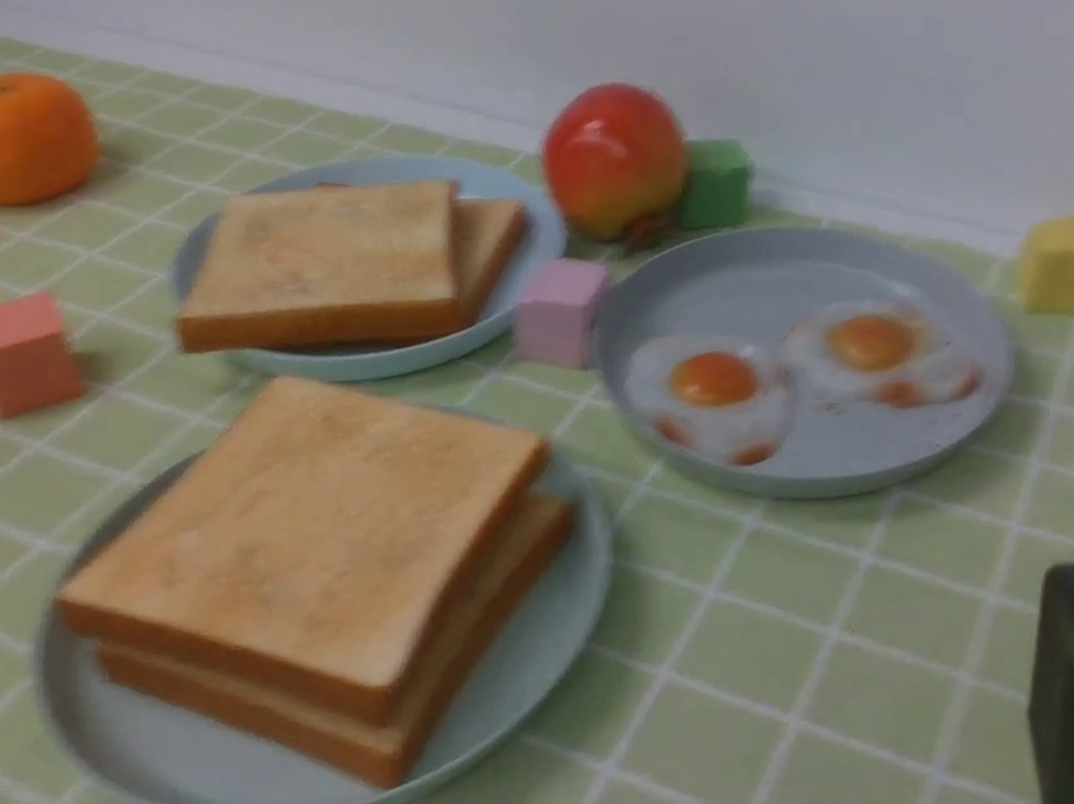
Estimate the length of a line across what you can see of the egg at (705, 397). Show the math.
Physical size ≈ 7.4 cm
Endpoints: (626, 385), (793, 412)
Size in pixels = √((793 − 626)² + (412 − 385)²) = 169 px
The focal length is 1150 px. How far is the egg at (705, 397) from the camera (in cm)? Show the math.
Depth = focal length × physical size / size in pixels = 1150 × 7.4 / 169 = 50.4 cm
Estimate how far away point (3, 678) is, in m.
0.387
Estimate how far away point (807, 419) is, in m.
0.496
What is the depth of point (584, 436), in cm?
49.1
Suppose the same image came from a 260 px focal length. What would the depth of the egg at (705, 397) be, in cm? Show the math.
Depth = focal length × physical size / size in pixels = 260 × 7.4 / 169 = 11.4 cm
